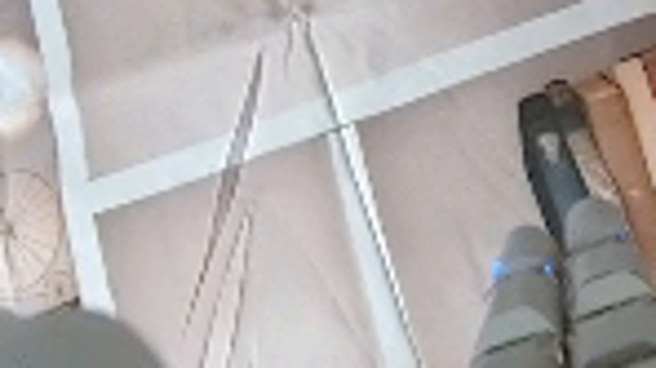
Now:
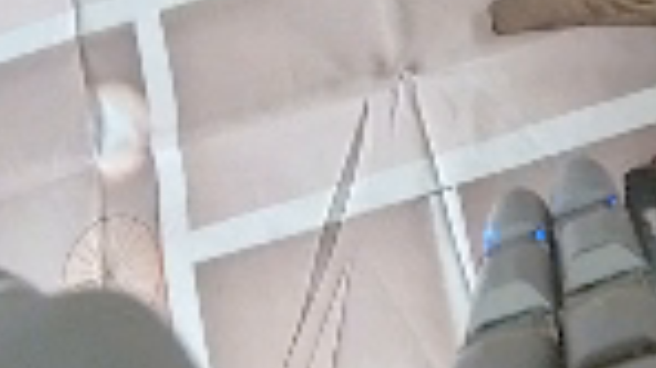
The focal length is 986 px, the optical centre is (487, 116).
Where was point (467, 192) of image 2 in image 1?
[364, 129]
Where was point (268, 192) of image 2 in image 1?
[166, 140]
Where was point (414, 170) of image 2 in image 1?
[312, 110]
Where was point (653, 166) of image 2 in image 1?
[546, 91]
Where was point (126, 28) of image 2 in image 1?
out of view
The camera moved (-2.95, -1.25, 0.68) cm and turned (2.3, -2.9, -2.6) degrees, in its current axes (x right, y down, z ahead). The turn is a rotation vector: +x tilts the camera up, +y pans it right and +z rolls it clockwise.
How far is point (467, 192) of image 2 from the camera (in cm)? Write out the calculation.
Match in image 1: (364, 129)
Lens distortion: small
With the camera's turn undone = (364, 129) rotated by (-2.3, 2.9, 2.6) degrees = (413, 164)
Shift in x = 413 - 467 = -54 px
Pixels from centre = 413 - 487 = -74 px
Depth = (focal length * move right - pixels from centre * move ahead) / shift = (986 * (-2.95) - (-74) * 0.68) / (-54) = (-2908.7 - (-50.32)) / (-54) = -2858.38 / (-54) = 52.9 cm
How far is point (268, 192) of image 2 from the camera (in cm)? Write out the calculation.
Match in image 1: (166, 140)
Lens distortion: small
With the camera's turn undone = (166, 140) rotated by (-2.3, 2.9, 2.6) degrees = (218, 166)
Shift in x = 218 - 268 = -50 px
Pixels from centre = 218 - 487 = -269 px
Depth = (focal length * move right - pixels from centre * move ahead) / shift = (986 * (-2.95) - (-269) * 0.68) / (-50) = (-2908.7 - (-182.92)) / (-50) = -2725.78 / (-50) = 54.5 cm
